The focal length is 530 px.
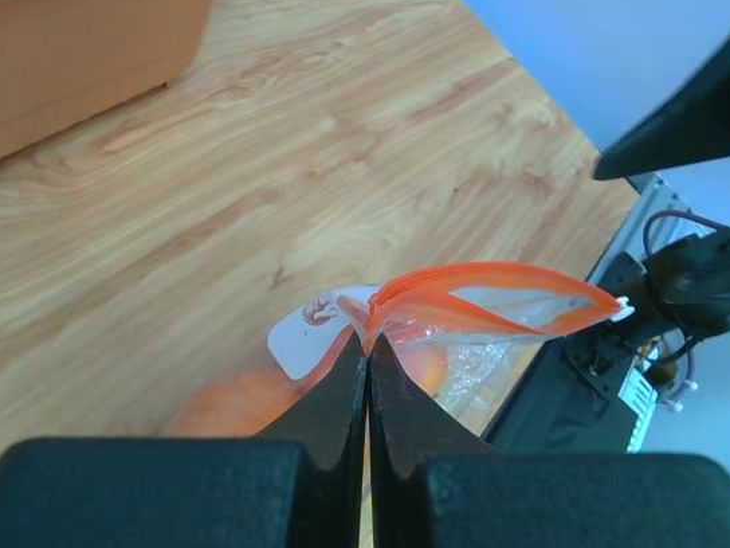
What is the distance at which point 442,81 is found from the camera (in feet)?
2.00

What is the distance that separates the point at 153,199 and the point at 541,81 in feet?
1.98

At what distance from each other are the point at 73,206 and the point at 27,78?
0.10 m

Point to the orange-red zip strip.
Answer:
(477, 273)

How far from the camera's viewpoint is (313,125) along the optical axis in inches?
19.25

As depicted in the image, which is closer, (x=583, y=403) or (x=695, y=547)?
(x=695, y=547)

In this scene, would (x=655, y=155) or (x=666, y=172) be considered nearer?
(x=655, y=155)

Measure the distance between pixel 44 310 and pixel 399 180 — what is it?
1.040ft

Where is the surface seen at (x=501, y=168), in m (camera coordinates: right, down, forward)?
(0.154, -0.119, 0.589)

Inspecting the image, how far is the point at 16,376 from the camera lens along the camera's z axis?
301mm

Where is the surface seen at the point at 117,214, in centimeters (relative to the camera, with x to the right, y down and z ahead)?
(-17.4, -4.2, 36.9)

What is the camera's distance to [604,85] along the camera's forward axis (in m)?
0.72

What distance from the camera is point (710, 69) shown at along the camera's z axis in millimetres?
198

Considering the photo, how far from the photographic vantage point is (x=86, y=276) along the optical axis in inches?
13.46

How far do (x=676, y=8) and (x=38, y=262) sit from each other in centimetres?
72.6

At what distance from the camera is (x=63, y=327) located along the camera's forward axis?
323 mm

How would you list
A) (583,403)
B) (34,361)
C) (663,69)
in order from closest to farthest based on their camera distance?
(34,361) < (583,403) < (663,69)

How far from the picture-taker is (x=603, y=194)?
66.3 cm
